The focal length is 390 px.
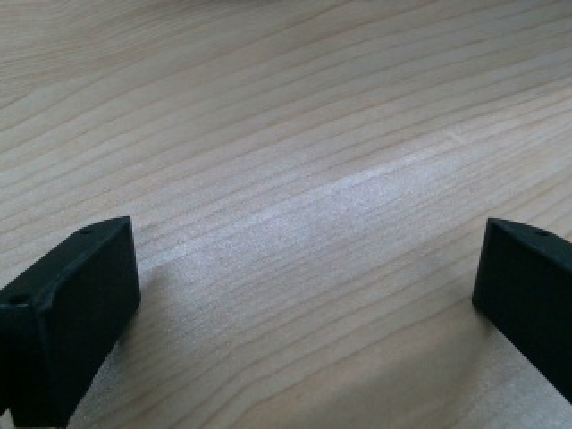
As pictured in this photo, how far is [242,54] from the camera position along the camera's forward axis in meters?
0.162

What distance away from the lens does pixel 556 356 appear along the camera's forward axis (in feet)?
0.233

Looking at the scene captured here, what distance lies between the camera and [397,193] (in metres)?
0.137

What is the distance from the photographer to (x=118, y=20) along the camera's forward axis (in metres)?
0.162

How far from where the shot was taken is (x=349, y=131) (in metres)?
0.149

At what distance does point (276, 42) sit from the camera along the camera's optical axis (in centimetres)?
16.9

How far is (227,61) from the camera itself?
0.159 metres

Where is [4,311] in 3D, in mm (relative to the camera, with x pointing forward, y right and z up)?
(54, -41, -14)

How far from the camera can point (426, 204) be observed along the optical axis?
136 millimetres

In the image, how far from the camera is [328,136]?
0.146 m
